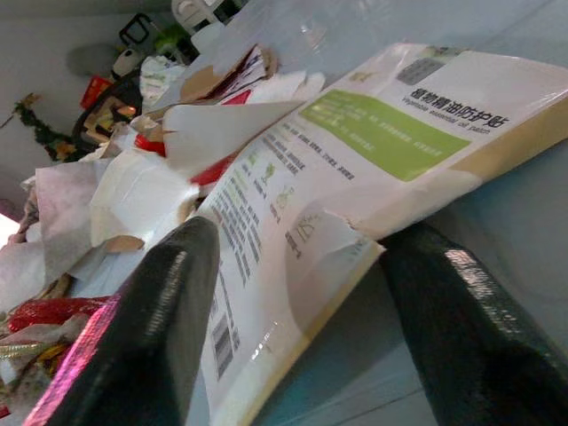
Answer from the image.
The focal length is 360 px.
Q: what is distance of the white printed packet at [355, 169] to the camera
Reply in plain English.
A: Close to 10.7cm.
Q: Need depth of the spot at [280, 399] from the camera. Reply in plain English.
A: The camera is 10.0cm from the spot at [280, 399].
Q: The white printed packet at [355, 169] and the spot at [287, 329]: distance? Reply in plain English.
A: I get 5.0cm.
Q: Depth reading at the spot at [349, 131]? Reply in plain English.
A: 12.7cm or so.
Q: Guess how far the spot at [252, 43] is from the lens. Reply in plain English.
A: Approximately 37.8cm.
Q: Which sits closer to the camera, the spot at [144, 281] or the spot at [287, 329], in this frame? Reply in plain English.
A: The spot at [144, 281] is closest.
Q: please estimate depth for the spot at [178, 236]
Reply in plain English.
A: 8.5cm.
